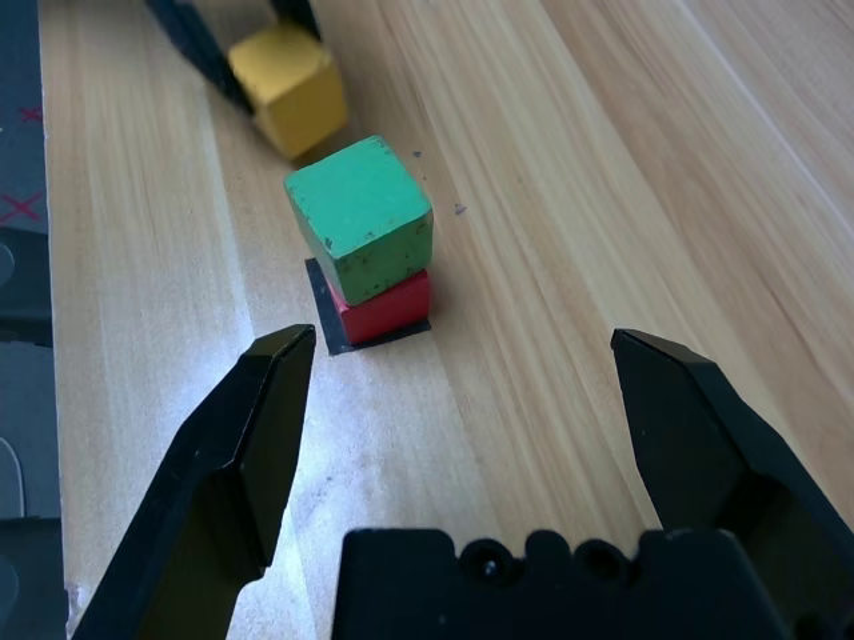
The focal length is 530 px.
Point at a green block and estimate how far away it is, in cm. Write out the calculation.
Pixel: (363, 212)
Edges: (331, 155), (400, 280)
Size in the image = √((400 - 331)² + (280 - 155)²) = 143 px
Physical size ≈ 5.3 cm
Distance from the camera = focal length · physical size / size in the image = 530 · 5.3 / 143 = 19.6 cm
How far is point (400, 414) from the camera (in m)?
0.23
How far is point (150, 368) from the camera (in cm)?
24.2
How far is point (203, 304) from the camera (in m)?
0.26
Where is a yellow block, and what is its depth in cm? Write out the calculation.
Pixel: (286, 72)
Edges: (254, 105), (336, 68)
Size in the image = √((336 - 254)² + (105 - 68)²) = 90 px
Physical size ≈ 4.4 cm
Distance from the camera = focal length · physical size / size in the image = 530 · 4.4 / 90 = 25.9 cm
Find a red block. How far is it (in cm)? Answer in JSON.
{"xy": [402, 306], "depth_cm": 22.9}
